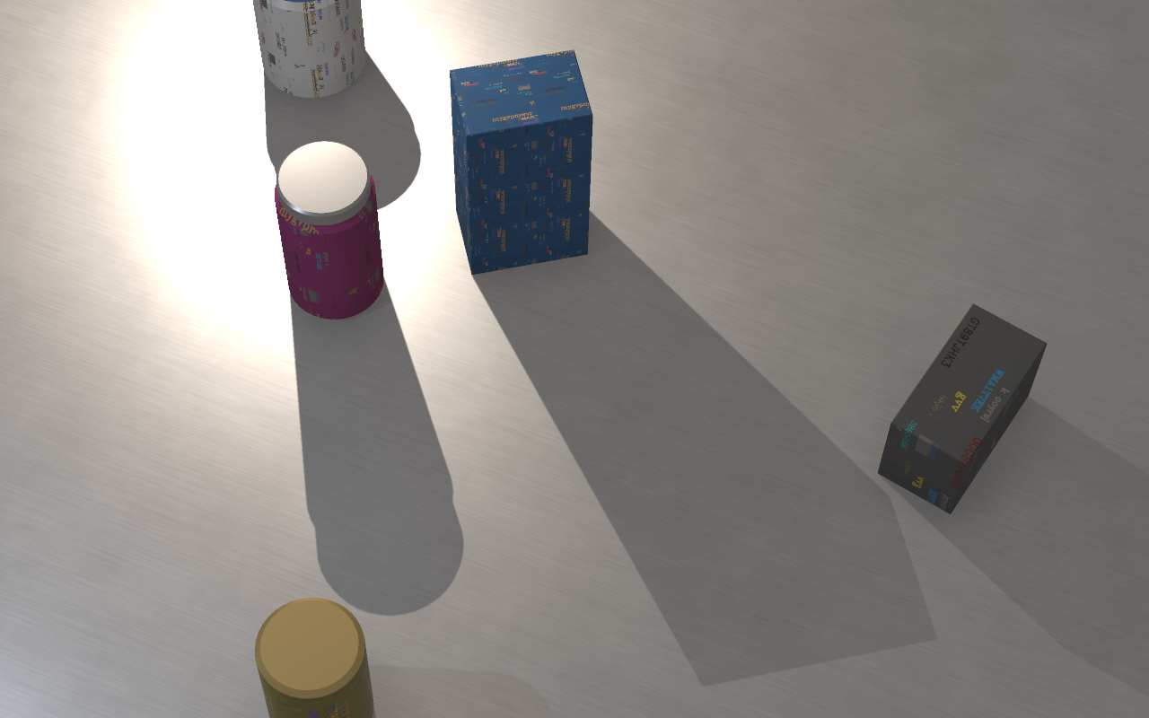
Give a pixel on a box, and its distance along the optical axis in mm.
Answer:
[960,408], 1691 mm

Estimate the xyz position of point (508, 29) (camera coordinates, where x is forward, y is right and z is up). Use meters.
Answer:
(1.973, -0.056, 0.282)

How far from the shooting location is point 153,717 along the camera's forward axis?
163.7 cm

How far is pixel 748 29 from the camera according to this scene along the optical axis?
1977 mm

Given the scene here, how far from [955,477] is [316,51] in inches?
24.44

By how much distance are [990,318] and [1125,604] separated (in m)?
0.233

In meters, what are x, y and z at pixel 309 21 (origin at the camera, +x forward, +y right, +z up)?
(1.840, -0.211, 0.269)

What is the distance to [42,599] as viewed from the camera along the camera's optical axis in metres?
1.684

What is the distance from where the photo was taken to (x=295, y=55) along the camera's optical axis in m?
1.876

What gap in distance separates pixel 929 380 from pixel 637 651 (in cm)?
29.4

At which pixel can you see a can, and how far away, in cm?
(314, 661), 154.2 cm

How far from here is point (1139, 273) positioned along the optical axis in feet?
6.072

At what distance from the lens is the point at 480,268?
1.834m

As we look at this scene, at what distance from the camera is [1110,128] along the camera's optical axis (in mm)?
1927

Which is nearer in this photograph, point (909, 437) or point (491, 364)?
point (909, 437)

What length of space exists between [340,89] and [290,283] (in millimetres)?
210

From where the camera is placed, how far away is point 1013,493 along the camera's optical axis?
174.3cm

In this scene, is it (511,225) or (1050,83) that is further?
(1050,83)

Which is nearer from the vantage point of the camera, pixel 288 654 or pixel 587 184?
pixel 288 654
